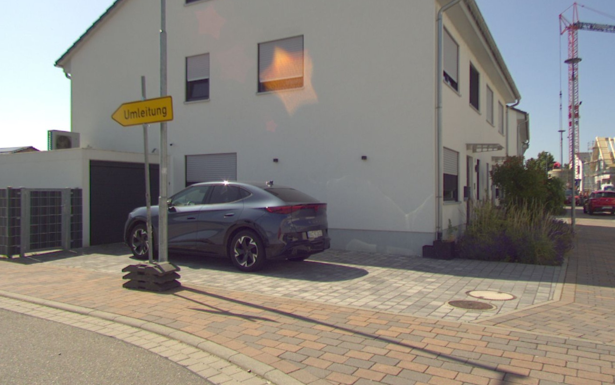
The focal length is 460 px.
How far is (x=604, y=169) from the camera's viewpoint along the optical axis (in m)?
68.4

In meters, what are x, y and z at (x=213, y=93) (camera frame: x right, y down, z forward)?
(-2.65, -2.71, 13.13)

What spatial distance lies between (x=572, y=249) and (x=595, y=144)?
2812 inches

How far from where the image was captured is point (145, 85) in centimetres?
1446

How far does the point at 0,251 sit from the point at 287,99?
7270 mm

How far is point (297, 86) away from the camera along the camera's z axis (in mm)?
11918

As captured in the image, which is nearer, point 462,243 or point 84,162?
point 462,243

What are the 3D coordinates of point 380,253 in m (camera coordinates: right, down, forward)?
(1.66, 1.35, 10.62)

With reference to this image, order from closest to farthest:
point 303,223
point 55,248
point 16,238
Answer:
point 303,223 < point 16,238 < point 55,248

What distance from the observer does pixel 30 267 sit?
8.70 m

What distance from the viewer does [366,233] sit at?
10.9 m

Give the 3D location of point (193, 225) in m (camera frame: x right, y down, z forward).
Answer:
(-2.12, 0.60, 8.69)

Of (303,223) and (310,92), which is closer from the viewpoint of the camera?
(303,223)

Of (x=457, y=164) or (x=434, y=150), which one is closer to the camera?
(x=434, y=150)

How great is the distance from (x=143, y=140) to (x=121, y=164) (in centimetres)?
223

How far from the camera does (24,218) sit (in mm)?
10152

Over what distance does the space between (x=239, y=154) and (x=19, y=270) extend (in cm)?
590

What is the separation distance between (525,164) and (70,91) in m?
15.7

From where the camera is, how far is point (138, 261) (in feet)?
30.5

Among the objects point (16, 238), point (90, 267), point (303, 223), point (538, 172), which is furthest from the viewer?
point (538, 172)

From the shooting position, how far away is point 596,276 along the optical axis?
7.92 metres

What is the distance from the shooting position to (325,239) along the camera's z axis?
27.6 feet

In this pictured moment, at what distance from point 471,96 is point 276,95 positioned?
609cm
